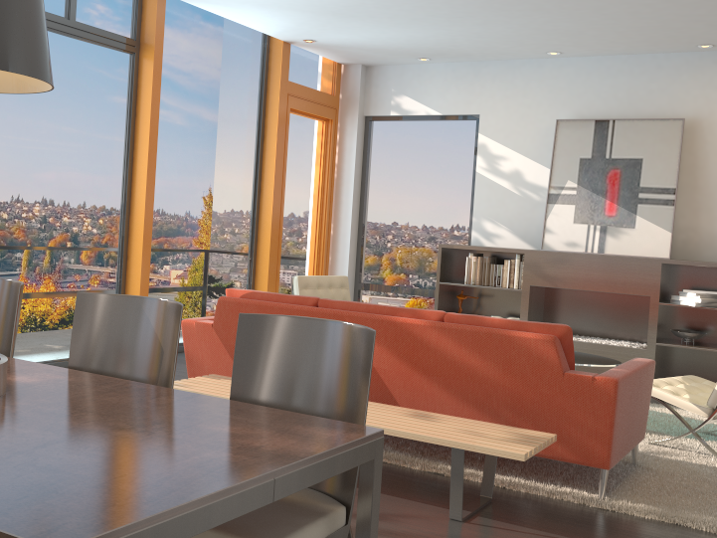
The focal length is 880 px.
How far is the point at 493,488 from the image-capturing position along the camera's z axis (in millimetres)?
4487

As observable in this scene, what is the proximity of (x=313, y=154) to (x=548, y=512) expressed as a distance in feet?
21.0

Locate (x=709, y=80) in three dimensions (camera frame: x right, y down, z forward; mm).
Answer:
(3308, -1788, 8503)

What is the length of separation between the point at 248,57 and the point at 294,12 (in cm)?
118

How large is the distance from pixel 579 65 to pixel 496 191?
152cm

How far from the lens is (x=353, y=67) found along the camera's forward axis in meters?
10.1

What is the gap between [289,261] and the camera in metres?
9.67

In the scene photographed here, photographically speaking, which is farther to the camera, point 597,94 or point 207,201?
point 597,94

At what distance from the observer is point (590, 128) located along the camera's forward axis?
8869 millimetres

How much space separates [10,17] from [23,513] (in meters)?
1.35

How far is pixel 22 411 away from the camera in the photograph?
2.30 meters

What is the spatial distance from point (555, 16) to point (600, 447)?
439 cm

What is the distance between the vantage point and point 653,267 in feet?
26.6

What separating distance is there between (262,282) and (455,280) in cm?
206

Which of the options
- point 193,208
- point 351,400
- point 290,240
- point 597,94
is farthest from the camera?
point 290,240

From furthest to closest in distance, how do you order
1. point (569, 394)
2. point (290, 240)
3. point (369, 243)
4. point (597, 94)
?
1. point (369, 243)
2. point (290, 240)
3. point (597, 94)
4. point (569, 394)

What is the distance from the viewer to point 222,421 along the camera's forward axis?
2.37 m

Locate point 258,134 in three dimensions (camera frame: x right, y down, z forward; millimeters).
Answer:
(-1042, -1393, 9069)

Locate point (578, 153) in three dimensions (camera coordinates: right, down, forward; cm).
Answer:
(218, -115, 888)

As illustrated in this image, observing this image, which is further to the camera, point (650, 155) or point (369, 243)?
point (369, 243)

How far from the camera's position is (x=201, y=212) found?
8.35m

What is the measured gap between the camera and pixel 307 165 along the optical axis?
387 inches

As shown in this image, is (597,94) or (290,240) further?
(290,240)
